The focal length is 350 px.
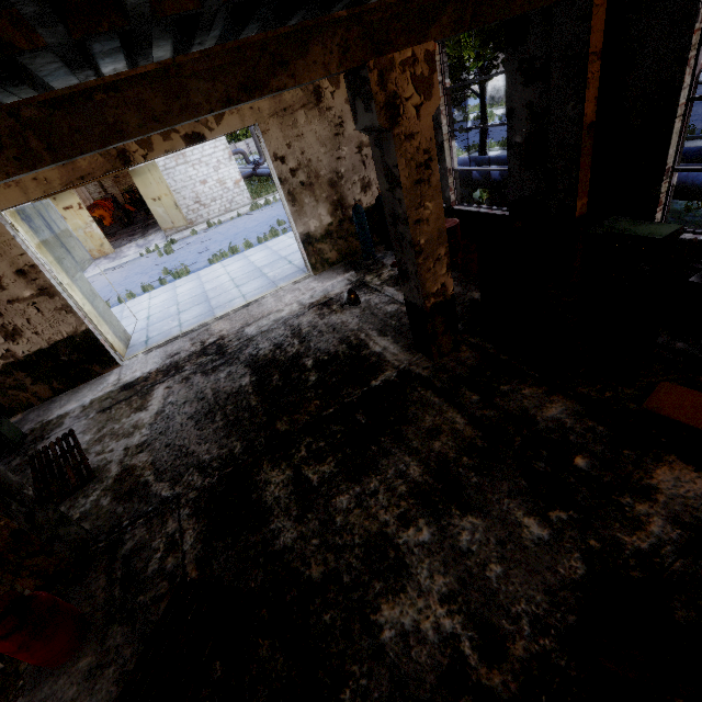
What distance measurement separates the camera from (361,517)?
3922mm

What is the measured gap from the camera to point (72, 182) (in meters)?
7.11

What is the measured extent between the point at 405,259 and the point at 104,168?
6.76m

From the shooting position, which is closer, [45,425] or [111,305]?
[45,425]

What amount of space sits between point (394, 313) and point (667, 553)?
529 cm

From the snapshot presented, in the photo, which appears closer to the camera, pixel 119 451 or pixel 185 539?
pixel 185 539

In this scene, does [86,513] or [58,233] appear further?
[58,233]

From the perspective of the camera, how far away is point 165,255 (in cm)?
1884

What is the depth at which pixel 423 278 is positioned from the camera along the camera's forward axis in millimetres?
4848

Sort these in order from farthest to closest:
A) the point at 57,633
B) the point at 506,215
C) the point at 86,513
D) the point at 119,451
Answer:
1. the point at 506,215
2. the point at 119,451
3. the point at 86,513
4. the point at 57,633

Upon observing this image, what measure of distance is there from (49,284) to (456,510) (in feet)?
30.0

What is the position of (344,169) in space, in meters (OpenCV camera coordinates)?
(-0.16, -4.84, 9.37)

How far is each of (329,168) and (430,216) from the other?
5826 millimetres

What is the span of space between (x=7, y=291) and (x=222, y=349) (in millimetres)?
4466

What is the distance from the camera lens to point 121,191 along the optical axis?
212 feet

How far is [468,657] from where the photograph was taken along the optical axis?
2.75m

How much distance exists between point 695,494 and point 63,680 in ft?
20.6

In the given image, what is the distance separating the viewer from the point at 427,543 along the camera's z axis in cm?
351

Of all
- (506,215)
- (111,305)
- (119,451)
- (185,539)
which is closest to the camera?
(185,539)

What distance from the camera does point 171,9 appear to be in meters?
2.46

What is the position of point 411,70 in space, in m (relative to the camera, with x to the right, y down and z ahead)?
(0.63, -2.92, 3.66)

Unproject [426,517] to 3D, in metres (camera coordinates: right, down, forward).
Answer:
(0.80, 1.76, 3.72)

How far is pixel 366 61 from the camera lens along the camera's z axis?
11.3 ft
